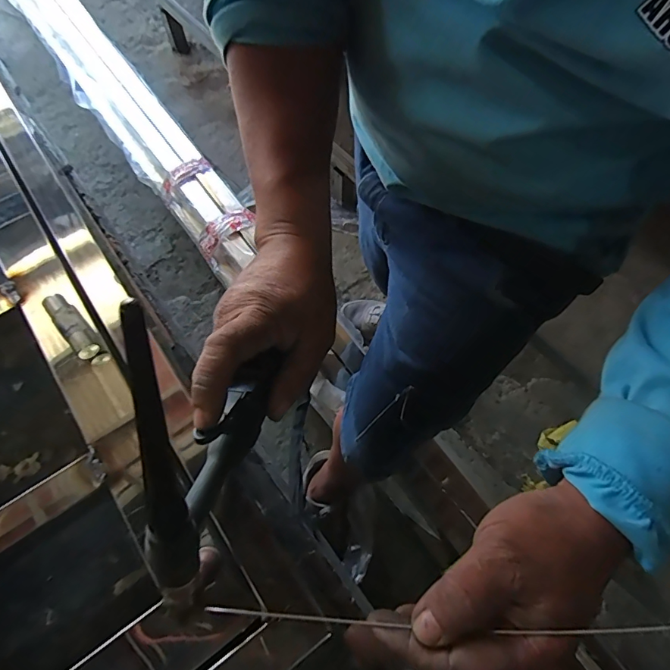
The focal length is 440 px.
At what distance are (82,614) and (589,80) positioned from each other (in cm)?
42.9

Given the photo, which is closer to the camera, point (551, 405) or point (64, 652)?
point (64, 652)

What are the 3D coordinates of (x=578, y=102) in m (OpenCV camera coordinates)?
(0.130, -0.124, 0.235)

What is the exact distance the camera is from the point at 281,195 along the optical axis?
0.996 feet

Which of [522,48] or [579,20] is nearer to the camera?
[579,20]

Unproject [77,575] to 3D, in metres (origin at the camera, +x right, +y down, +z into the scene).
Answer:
(-0.170, 0.159, 0.290)

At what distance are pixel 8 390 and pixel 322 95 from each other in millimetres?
332

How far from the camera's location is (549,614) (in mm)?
205

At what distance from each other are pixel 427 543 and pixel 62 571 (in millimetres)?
740

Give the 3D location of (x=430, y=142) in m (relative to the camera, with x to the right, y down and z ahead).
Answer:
(0.067, -0.135, 0.308)

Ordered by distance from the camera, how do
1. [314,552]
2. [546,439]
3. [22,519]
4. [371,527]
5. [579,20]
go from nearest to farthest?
1. [579,20]
2. [22,519]
3. [314,552]
4. [371,527]
5. [546,439]

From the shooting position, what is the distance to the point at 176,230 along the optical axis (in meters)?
1.296

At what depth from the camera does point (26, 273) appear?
0.330 metres

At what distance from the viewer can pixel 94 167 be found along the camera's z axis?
138.6cm

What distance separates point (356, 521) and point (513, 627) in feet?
2.191

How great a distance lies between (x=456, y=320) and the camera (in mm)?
439

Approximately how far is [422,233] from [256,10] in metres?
0.235

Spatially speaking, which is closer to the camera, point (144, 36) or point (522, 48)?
point (522, 48)

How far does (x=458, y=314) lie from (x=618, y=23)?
27.6 cm

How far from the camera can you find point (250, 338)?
0.247 m

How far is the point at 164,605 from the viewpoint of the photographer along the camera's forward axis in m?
0.239

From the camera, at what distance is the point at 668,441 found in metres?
0.237

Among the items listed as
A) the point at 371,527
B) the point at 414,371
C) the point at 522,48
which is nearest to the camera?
the point at 522,48
